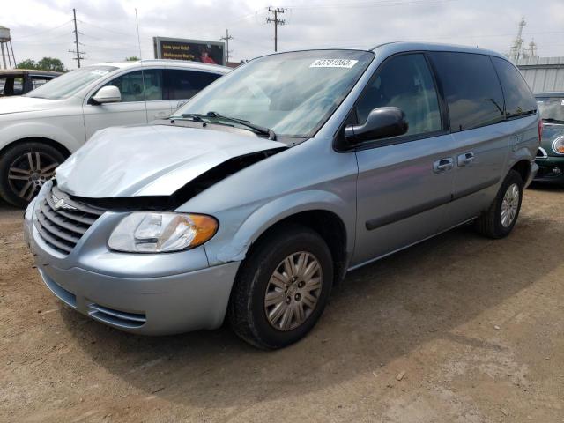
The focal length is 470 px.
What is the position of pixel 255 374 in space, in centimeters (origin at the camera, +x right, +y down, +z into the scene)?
(-14, 86, 247)

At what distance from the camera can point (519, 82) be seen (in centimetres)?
470

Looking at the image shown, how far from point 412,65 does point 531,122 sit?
1.99 metres

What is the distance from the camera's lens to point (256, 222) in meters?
2.33

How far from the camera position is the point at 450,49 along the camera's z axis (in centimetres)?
387

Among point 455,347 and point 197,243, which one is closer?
point 197,243

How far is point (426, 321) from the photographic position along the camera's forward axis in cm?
306

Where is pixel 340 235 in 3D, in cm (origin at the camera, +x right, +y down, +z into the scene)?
(36, 15, 289)

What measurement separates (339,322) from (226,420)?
1.11 metres

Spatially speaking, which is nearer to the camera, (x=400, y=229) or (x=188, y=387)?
(x=188, y=387)

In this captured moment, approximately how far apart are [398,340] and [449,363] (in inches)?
12.8

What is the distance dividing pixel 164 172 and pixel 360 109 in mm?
1306

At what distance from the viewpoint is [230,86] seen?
361 cm

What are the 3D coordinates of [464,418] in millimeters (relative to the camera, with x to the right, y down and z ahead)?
(858, 969, 2188)

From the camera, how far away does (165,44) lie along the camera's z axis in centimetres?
2180

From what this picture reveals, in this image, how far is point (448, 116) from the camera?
11.8 feet

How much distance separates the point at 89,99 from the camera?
18.3ft

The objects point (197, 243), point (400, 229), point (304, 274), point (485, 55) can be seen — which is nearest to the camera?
point (197, 243)

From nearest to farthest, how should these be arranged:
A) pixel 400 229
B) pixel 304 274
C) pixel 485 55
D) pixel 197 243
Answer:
pixel 197 243
pixel 304 274
pixel 400 229
pixel 485 55

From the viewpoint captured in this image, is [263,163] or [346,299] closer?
[263,163]

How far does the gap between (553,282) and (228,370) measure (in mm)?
2778

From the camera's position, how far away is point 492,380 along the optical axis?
8.10ft

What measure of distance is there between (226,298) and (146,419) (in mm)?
652
